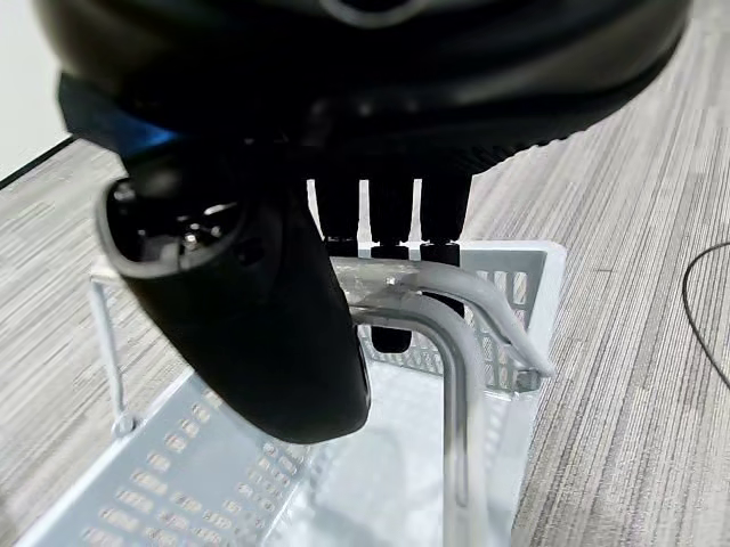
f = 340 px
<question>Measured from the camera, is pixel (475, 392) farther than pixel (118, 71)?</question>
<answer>yes</answer>
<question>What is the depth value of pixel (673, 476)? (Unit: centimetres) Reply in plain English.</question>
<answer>Looking through the camera, pixel (673, 476) is about 49.6 cm away.</answer>
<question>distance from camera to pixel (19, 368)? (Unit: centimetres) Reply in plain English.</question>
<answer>The range from the camera to pixel (19, 368) is 102.1 cm.</answer>
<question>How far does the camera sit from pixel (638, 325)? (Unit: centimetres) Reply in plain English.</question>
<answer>The z-distance from the camera to pixel (638, 325) is 65.7 cm.</answer>
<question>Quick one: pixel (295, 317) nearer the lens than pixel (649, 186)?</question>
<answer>yes</answer>
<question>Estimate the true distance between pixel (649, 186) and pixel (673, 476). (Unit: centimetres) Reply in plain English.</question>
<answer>Pixel (649, 186) and pixel (673, 476) are 71.0 cm apart.</answer>
